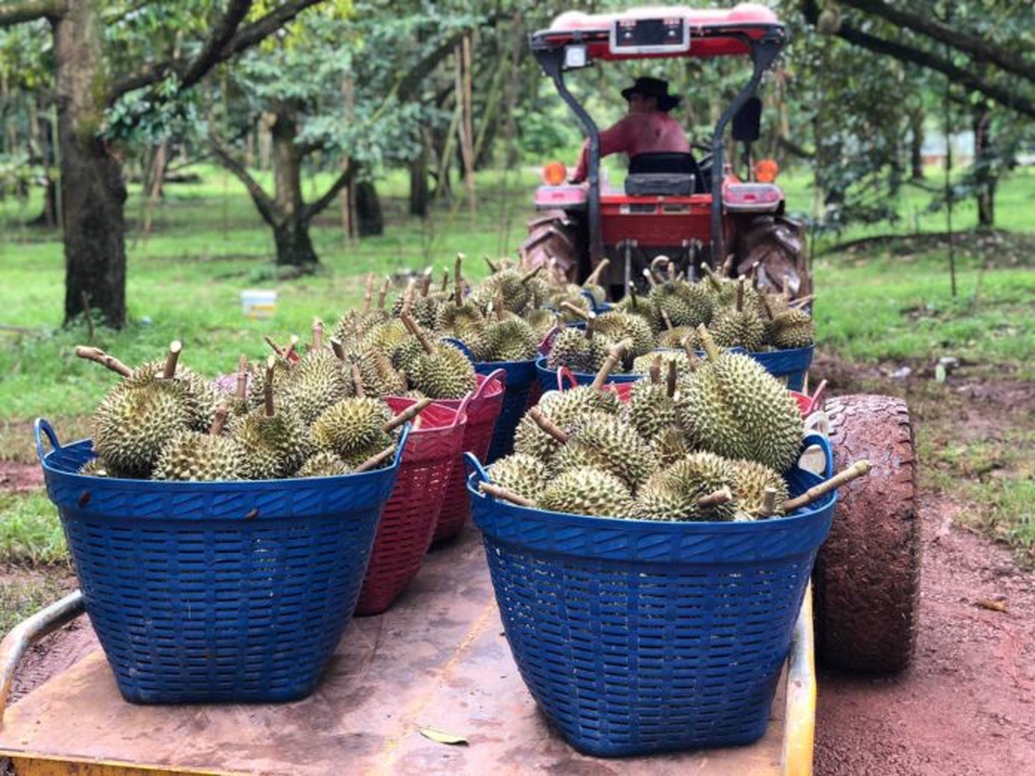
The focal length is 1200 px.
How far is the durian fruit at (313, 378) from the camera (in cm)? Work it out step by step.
Opposite edges: (317, 319), (308, 424)
Real size ≈ 30.4 cm
Size in pixels = √((317 − 308)² + (424 − 319)²) = 105 px
Depth = focal length × real size / size in pixels = 1200 × 30.4 / 105 = 347.4 cm
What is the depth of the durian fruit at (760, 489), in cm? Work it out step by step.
Opposite edges: (757, 462), (757, 518)
Real size ≈ 12.5 cm
Size in pixels = 518 − 462 = 56 px
Depth = focal length × real size / size in pixels = 1200 × 12.5 / 56 = 267.9 cm
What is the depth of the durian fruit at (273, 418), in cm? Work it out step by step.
Opposite edges: (268, 359), (301, 467)
Real size ≈ 27.2 cm
Size in pixels = √((301 − 268)² + (467 − 359)²) = 113 px
Depth = focal length × real size / size in pixels = 1200 × 27.2 / 113 = 288.8 cm
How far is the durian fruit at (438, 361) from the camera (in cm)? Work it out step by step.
Opposite edges: (402, 314), (474, 389)
Real size ≈ 34.0 cm
Size in pixels = √((474 − 402)² + (389 − 314)²) = 104 px
Depth = focal length × real size / size in pixels = 1200 × 34.0 / 104 = 392.3 cm
